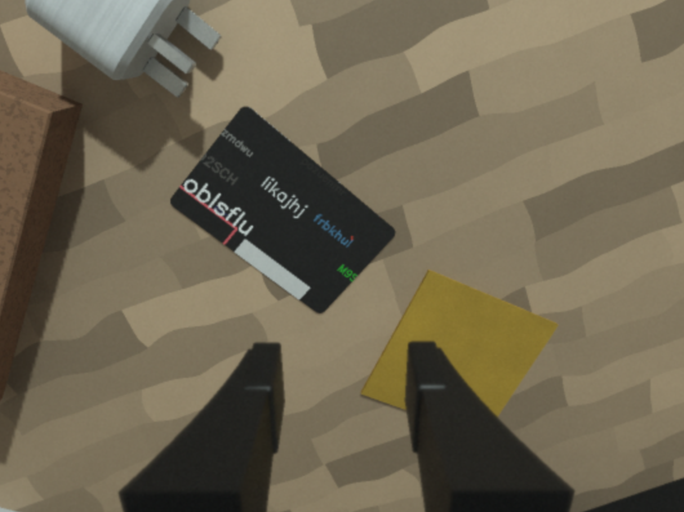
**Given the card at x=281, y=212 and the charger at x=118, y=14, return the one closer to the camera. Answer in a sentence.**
Of the card at x=281, y=212 and the charger at x=118, y=14, the one in front from the camera's view is the charger.

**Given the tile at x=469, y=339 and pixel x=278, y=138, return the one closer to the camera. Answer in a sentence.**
Of the tile at x=469, y=339 and pixel x=278, y=138, the one in front from the camera's view is pixel x=278, y=138.

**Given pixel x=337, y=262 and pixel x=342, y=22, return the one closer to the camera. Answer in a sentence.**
Of pixel x=337, y=262 and pixel x=342, y=22, the one in front from the camera's view is pixel x=342, y=22.

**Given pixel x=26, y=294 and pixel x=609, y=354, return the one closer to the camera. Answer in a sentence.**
Of pixel x=26, y=294 and pixel x=609, y=354, the one in front from the camera's view is pixel x=26, y=294.

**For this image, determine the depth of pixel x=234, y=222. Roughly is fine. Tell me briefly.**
Looking through the camera, pixel x=234, y=222 is about 24cm away.

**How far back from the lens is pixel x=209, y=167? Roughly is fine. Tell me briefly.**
Pixel x=209, y=167 lies at roughly 23cm from the camera.

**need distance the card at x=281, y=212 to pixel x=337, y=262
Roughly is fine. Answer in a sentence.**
A straight line from the card at x=281, y=212 to pixel x=337, y=262 would be 3cm long.

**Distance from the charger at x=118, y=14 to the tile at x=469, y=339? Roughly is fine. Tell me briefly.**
The tile at x=469, y=339 and the charger at x=118, y=14 are 20cm apart.

